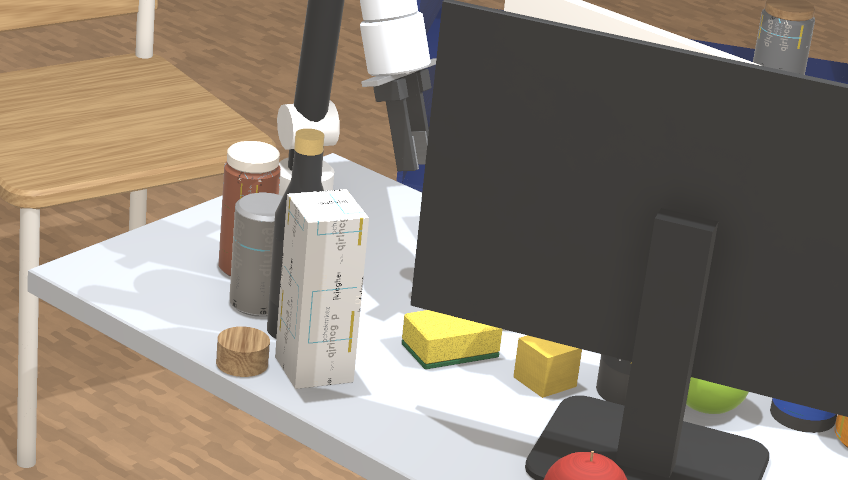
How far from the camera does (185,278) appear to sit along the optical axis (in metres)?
2.35

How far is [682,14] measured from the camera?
17.168ft

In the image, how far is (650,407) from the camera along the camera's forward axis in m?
2.04

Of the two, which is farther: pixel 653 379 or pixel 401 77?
pixel 401 77

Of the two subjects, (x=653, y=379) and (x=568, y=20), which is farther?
(x=568, y=20)

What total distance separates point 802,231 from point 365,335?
21.43 inches

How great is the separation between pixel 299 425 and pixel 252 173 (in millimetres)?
325

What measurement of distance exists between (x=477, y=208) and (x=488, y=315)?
11.5 centimetres

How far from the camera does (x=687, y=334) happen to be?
1991 millimetres

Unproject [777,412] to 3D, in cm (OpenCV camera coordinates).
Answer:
(36.8, 18.0, 219.6)

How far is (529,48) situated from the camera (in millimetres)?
1959

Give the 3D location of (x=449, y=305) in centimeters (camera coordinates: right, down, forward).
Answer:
(2.5, 6.5, 209.8)

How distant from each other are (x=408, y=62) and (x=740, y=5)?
326.2 centimetres

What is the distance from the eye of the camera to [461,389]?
2.19 metres

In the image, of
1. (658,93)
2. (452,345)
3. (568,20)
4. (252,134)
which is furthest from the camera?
(252,134)

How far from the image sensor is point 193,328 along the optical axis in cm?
225.5

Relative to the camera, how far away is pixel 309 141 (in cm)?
215.8
